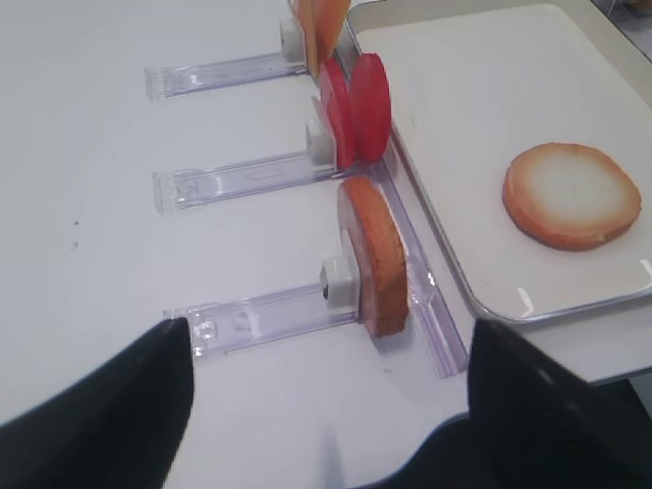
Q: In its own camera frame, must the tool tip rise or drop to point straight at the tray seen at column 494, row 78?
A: up
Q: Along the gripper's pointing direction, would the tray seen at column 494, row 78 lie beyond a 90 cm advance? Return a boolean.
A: false
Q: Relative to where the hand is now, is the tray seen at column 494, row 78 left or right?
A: right
